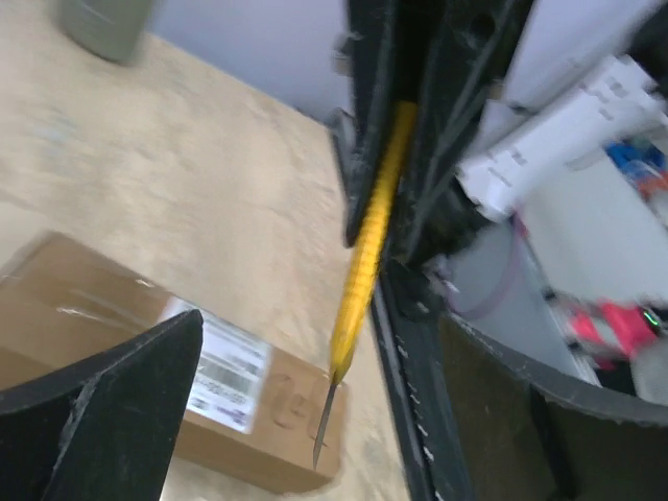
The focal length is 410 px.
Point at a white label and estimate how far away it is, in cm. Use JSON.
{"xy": [235, 359], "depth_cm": 26.7}
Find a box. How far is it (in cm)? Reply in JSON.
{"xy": [73, 303], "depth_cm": 22.3}
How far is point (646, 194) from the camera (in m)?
2.27
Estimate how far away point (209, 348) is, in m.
0.26
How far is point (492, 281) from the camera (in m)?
0.75
